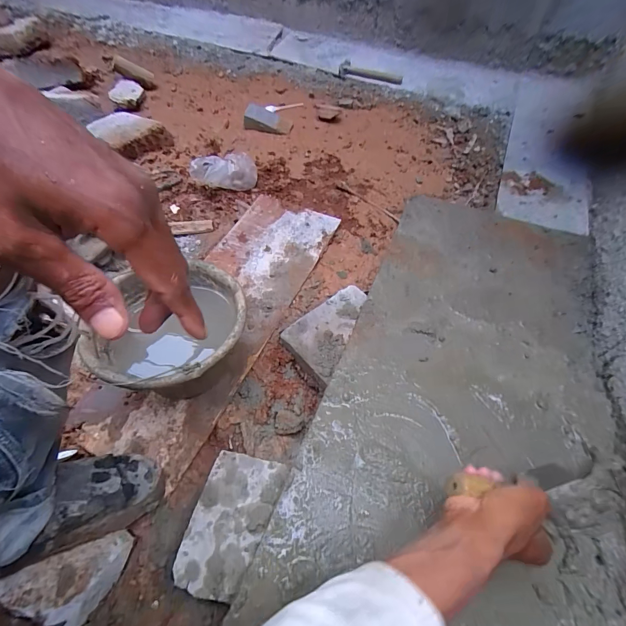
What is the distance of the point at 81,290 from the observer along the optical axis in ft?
0.609

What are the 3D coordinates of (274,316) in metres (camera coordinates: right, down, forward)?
(-0.087, 0.009, 0.784)

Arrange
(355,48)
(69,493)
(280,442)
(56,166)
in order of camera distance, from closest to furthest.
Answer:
1. (56,166)
2. (69,493)
3. (280,442)
4. (355,48)

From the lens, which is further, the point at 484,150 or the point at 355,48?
the point at 355,48

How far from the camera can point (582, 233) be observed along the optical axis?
2.904 ft

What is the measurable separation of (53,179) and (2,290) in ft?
0.554

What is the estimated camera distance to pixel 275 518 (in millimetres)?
479

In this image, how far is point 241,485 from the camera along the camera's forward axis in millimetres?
522

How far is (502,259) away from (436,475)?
542mm

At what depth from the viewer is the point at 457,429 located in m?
0.569

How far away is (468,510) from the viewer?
36.1cm

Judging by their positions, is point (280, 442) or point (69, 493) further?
point (280, 442)

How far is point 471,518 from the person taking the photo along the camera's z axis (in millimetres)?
349

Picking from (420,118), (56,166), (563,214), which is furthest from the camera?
(420,118)

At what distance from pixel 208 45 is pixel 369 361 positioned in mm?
1842

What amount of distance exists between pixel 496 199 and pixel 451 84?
757 millimetres

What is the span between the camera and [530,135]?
1.196m

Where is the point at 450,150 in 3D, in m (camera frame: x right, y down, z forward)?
(0.473, -0.561, 1.178)

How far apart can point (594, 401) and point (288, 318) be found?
601 millimetres

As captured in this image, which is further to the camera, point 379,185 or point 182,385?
point 379,185

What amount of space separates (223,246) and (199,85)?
0.973 meters

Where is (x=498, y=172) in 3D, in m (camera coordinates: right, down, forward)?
(0.601, -0.457, 1.112)

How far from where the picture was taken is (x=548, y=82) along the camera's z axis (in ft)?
4.584
